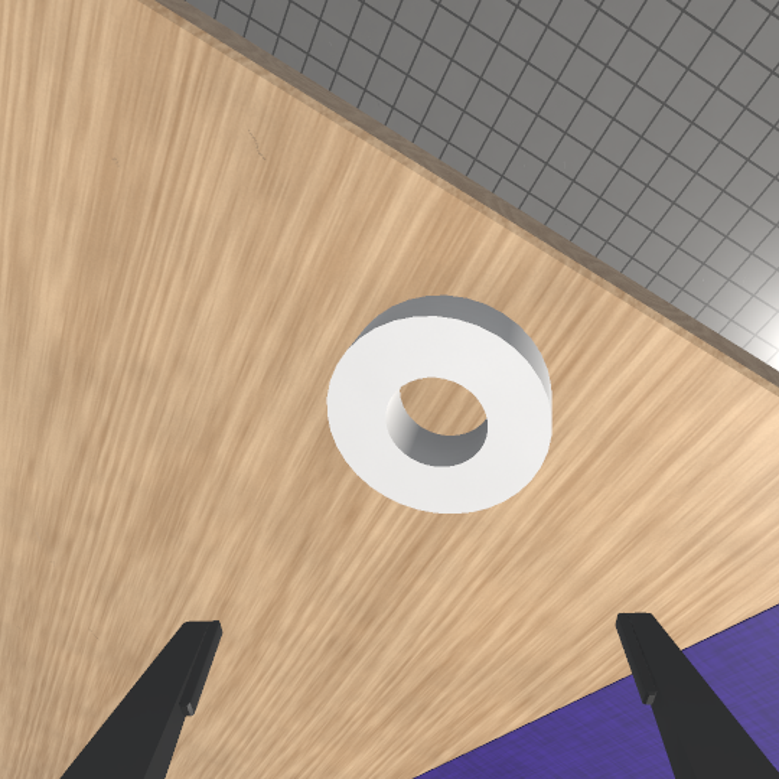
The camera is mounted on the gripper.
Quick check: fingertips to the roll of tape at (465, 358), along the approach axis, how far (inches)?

2.3

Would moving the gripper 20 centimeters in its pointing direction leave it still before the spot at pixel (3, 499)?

No.

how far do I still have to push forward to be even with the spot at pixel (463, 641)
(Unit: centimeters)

6.9

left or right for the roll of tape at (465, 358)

right

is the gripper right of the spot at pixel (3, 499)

Yes.

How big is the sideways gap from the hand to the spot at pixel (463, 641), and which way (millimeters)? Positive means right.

+17

